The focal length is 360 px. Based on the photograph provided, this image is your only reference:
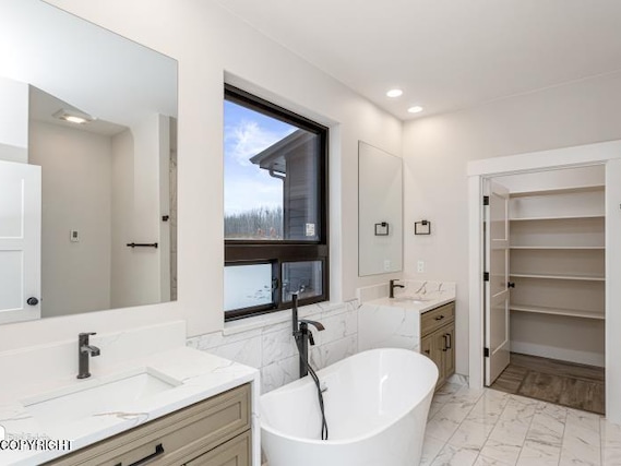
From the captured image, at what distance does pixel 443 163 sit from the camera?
3.72 m

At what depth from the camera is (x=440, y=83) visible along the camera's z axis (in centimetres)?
307

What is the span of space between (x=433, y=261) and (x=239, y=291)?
219cm

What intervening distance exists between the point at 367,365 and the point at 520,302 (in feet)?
9.38

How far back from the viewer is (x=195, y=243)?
1.93 m

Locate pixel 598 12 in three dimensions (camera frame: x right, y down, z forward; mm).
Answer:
(1686, -1291, 2163)

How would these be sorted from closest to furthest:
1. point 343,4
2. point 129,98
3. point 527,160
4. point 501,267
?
point 129,98
point 343,4
point 527,160
point 501,267

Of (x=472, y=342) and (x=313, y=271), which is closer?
(x=313, y=271)

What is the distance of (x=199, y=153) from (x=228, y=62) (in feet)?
1.96

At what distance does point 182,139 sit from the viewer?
187cm

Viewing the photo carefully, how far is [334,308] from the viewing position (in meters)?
2.94

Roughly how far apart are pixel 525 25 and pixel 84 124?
2546 mm

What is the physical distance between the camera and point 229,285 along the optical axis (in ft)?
7.60

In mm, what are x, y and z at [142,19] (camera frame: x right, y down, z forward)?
(-798, -1016, 1717)

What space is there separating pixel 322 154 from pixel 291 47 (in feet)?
2.82

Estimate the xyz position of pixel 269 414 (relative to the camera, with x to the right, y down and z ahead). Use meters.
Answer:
(-0.23, 1.00, 2.01)

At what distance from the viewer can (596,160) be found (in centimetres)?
295

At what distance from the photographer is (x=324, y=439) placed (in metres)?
2.34

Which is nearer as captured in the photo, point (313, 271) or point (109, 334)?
point (109, 334)

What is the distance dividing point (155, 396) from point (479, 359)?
3183mm

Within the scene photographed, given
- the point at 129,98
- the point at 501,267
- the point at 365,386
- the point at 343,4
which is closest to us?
the point at 129,98

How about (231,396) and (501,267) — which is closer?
(231,396)

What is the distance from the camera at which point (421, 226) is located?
3.81 meters
